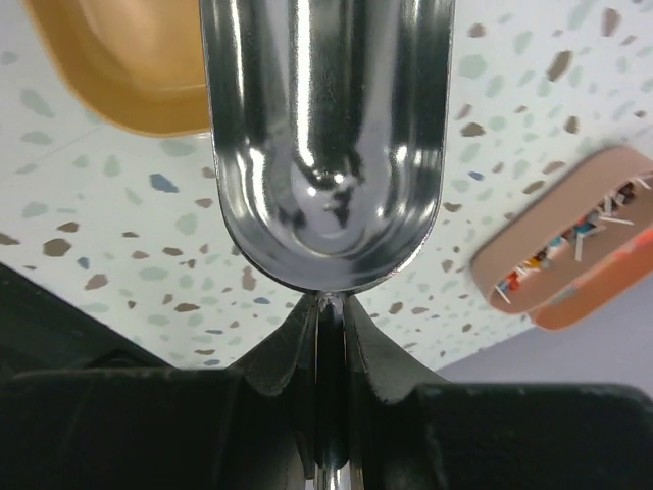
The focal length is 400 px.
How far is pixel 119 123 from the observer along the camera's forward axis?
18.4cm

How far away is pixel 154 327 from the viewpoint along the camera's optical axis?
1.161 ft

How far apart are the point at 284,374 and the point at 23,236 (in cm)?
26.9

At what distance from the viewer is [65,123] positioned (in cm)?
21.8

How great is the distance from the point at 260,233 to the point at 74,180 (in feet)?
0.614

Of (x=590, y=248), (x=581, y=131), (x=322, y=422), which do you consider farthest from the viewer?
(x=590, y=248)

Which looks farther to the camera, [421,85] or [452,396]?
[421,85]

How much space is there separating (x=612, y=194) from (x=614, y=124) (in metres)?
0.075

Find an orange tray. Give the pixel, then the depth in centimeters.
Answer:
(602, 296), 48.3 centimeters

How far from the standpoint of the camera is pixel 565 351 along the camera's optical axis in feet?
1.928

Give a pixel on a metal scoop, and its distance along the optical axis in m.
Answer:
[327,153], 0.117 m

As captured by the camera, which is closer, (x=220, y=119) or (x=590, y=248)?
(x=220, y=119)

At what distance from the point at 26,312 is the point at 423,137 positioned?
12.76 inches

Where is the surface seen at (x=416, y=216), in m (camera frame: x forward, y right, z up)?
(0.130, 0.026, 0.011)

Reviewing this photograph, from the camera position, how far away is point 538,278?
439mm

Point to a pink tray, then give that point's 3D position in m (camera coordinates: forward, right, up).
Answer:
(541, 230), at (0.360, 0.186, 0.019)

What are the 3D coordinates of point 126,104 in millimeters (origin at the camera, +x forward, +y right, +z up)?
(194, -102, 72)

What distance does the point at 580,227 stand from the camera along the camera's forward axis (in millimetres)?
400

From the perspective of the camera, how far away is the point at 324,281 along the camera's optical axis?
0.406 feet

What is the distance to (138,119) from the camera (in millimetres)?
193
